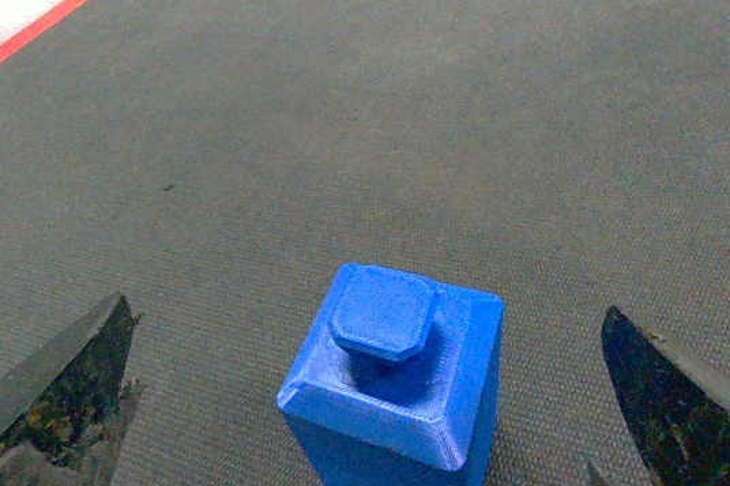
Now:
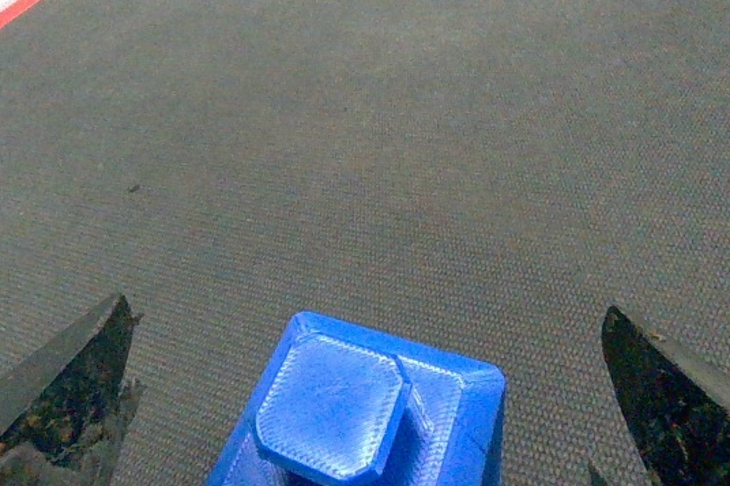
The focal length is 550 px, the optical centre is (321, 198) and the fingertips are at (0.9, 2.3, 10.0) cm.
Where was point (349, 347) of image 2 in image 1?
[394, 273]
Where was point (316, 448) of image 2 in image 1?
[377, 334]
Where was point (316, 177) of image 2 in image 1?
[332, 176]
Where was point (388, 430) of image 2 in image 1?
[425, 323]
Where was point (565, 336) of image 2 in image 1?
[548, 300]
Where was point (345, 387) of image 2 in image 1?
[392, 297]
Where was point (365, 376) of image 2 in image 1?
[406, 290]
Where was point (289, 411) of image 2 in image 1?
[355, 313]
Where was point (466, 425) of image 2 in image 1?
[475, 331]
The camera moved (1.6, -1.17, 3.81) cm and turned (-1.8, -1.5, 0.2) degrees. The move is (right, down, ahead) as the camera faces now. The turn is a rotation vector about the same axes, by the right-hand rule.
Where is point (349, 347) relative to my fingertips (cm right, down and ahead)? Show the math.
Match in image 1: (394, 273)
Lens distortion: small
With the camera's turn undone = (394, 273) rotated by (1.8, 1.5, -0.2) degrees = (409, 255)
Parallax in y = 255 - 347 = -92 px
Pixels from centre = 255 - 198 = 57 px
Depth = (focal length · move down - pixels from centre · move ahead) / parallax = (550 · (-1.17) - 57 · 3.81) / (-92) = (-643.5 - 217.17) / (-92) = -860.67 / (-92) = 9.4 cm
Right of the camera = (x - centre x) · depth / focal length = (349 - 321) · 9.4 / 550 = 0.5 cm
Down from the camera = (y - centre y) · depth / focal length = (347 - 198) · 9.4 / 550 = 2.5 cm
From the fingertips = (right, down, depth) - fingertips = (0.5, 2.5, 9.4) - (0.9, 2.3, 10.0) = (-0.4, 0.2, -0.6) cm
Between the fingers? yes
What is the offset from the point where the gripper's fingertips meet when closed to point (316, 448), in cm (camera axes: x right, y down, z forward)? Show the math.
Match in image 1: (377, 334)
Lens distortion: small
With the camera's turn undone = (377, 334) rotated by (1.8, 1.5, -0.2) degrees = (392, 316)
Parallax in y = 316 - 448 = -132 px
Pixels from centre = 316 - 198 = 118 px
Depth = (focal length · move down - pixels from centre · move ahead) / parallax = (550 · (-1.17) - 118 · 3.81) / (-132) = (-643.5 - 449.58) / (-132) = -1093.08 / (-132) = 8.3 cm
Right of the camera = (x - centre x) · depth / focal length = (316 - 321) · 8.3 / 550 = -0.1 cm
Down from the camera = (y - centre y) · depth / focal length = (448 - 198) · 8.3 / 550 = 3.8 cm
From the fingertips = (right, down, depth) - fingertips = (-0.1, 3.8, 8.3) - (0.9, 2.3, 10.0) = (-1.0, 1.5, -1.7) cm
Between the fingers? yes
